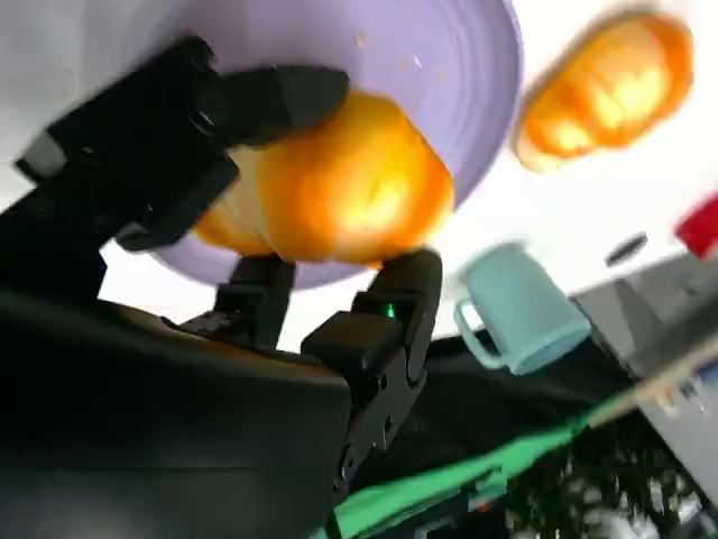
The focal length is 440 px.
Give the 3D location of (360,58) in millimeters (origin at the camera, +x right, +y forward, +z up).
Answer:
(0, 191, 94)

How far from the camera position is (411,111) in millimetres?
224

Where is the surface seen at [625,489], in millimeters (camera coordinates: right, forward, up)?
(2177, 3563, -1768)

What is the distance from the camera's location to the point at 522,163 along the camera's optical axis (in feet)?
0.928

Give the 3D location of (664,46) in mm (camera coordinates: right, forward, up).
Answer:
(155, 221, 116)

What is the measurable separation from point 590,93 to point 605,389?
2.823 ft

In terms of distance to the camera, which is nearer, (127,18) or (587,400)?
(127,18)

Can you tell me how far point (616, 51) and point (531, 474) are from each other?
421.1 cm

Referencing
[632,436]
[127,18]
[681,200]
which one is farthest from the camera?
[632,436]

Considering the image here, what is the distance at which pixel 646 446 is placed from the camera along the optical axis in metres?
3.603

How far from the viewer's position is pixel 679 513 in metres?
3.492

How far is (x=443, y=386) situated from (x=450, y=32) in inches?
29.74

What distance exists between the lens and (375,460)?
0.762m

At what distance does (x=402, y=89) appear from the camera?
0.211m

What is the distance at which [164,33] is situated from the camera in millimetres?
155

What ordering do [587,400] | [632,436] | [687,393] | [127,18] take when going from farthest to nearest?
[632,436], [687,393], [587,400], [127,18]

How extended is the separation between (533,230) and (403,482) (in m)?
0.548

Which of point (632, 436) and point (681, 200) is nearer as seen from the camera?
point (681, 200)

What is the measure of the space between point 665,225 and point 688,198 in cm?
4.9

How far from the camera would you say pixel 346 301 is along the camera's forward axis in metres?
0.364

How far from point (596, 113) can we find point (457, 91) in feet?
0.263

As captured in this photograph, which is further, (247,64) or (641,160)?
(641,160)

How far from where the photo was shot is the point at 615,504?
11.686 ft
